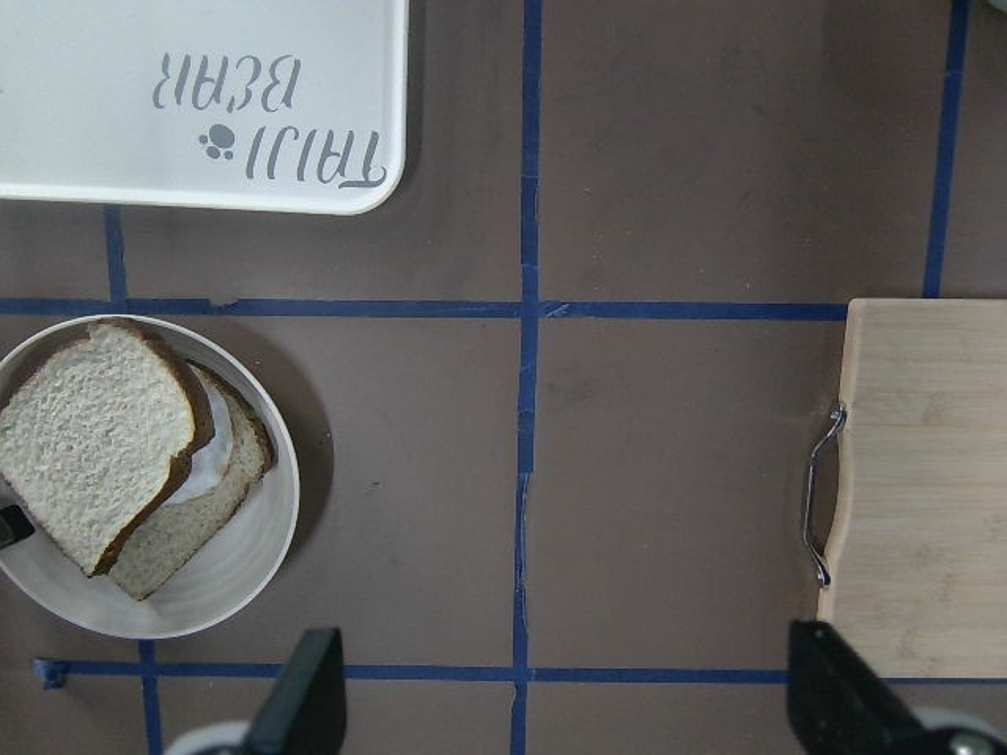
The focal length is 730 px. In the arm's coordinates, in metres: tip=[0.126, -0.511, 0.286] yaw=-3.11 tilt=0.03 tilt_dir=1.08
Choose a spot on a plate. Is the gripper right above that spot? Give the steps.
Plate: at (236, 565)
Spot straight below the gripper: (535, 415)
Offset right in the image ≈ -0.188 m
Offset up in the image ≈ -0.091 m
Image right, in the arm's axes = (cos(yaw), sin(yaw)) = (cos(-3.11), sin(-3.11)) = (-1.000, -0.032)
Image up, in the arm's axes = (-sin(yaw), cos(yaw)) = (0.032, -1.000)
Move = offset right × image right + offset up × image up = -0.188 × (-1.000, -0.032) + (-0.091) × (0.032, -1.000) = (0.185, 0.097) m
New position = tip + move = (0.126, -0.511) + (0.185, 0.097) = (0.311, -0.414) m
Distance to move = √(0.185² + 0.097²) = 0.209 m
Lined up (within 0.02 m)? 0.209 ≥ 0.02, so no
